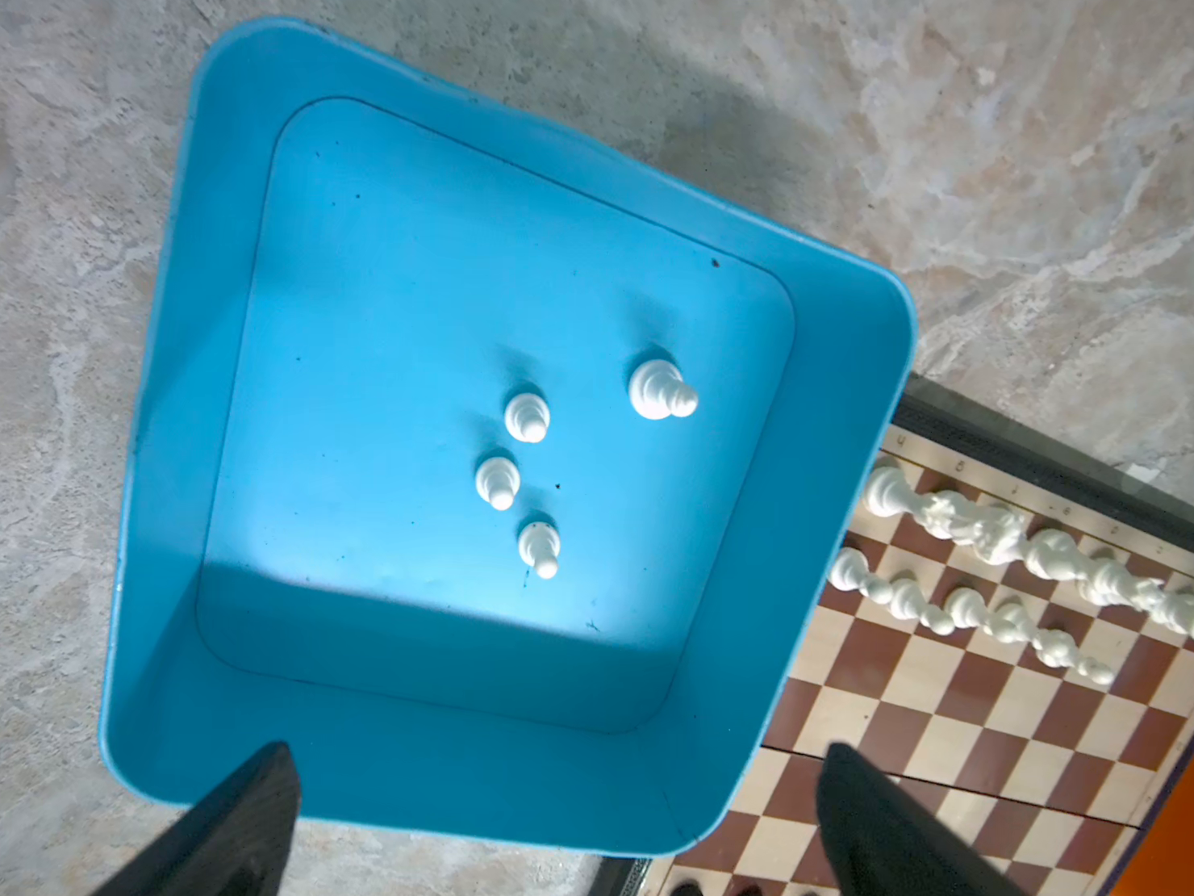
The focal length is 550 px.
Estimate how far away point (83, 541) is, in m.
0.179
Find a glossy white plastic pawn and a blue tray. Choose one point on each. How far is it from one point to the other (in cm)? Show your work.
Glossy white plastic pawn: pixel (537, 538), depth ≈ 19.6 cm
Blue tray: pixel (419, 256), depth ≈ 17.3 cm
Offset in the image plane ≈ 9.4 cm
Depth offset = 19.6 - 17.3 = 2.3 cm
Straight-line distance = √(offset in the image plane² + depth offset²) = √(9.4² + 2.3²) = 9.7 cm
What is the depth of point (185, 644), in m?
0.183
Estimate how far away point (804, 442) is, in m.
0.183
